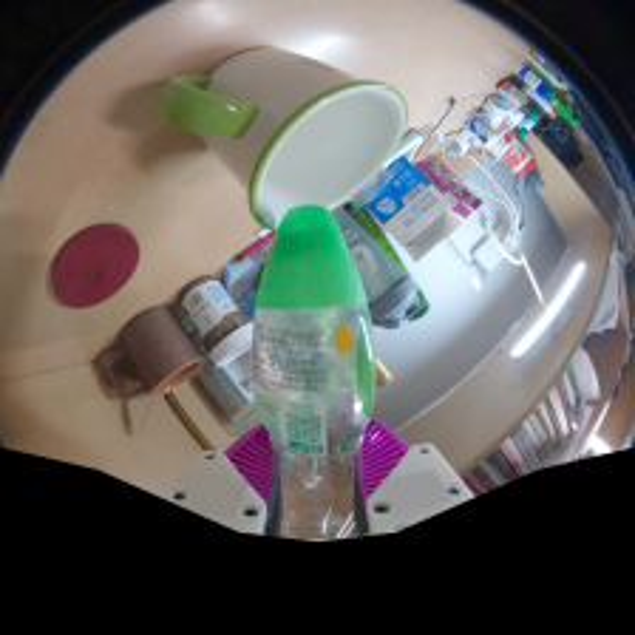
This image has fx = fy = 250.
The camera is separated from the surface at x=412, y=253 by 41.0 centimetres.
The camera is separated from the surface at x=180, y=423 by 31.1 centimetres.
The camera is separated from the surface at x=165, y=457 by 24.5 centimetres.
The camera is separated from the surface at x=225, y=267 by 32.4 centimetres.
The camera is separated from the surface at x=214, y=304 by 29.2 centimetres.
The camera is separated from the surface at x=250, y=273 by 37.0 centimetres.
